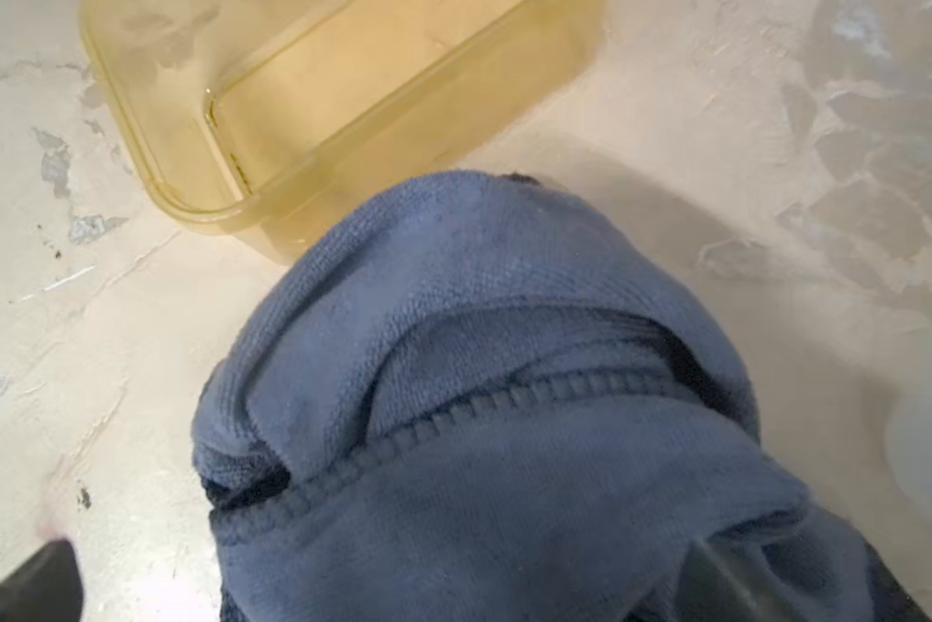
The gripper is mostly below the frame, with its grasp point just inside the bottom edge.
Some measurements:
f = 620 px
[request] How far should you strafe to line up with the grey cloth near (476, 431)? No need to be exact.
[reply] Right 18 millimeters
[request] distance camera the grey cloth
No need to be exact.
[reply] 128 millimeters
